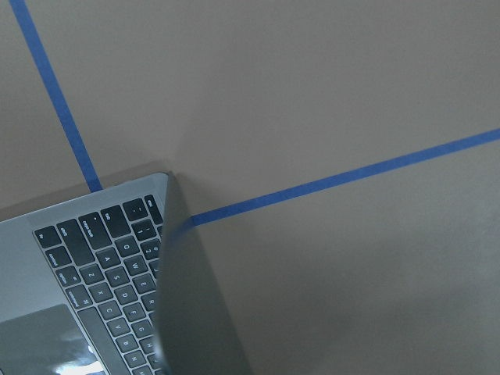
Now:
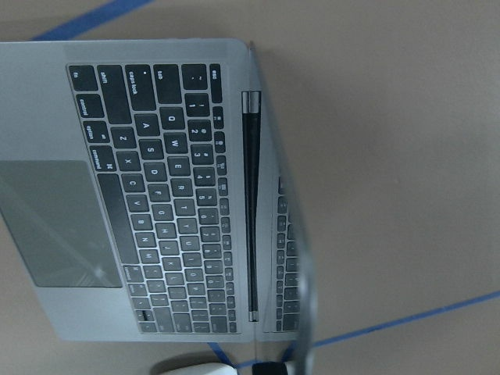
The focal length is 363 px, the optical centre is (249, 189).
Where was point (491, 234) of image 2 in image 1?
out of view
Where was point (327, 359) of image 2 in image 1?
out of view
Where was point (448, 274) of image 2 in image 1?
out of view
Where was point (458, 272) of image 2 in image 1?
out of view
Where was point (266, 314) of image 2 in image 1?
out of view
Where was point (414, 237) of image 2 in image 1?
out of view
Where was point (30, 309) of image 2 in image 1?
out of view
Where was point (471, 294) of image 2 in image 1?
out of view
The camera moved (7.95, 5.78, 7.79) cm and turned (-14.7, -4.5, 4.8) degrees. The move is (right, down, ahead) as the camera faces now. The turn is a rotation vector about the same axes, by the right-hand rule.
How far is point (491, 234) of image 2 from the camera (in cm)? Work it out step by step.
Same point in image 1: out of view, so can't triangulate
Depth by eye ≈ 35.3 cm
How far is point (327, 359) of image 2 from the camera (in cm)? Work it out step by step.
Same point in image 1: out of view, so can't triangulate
Depth by eye ≈ 44.8 cm
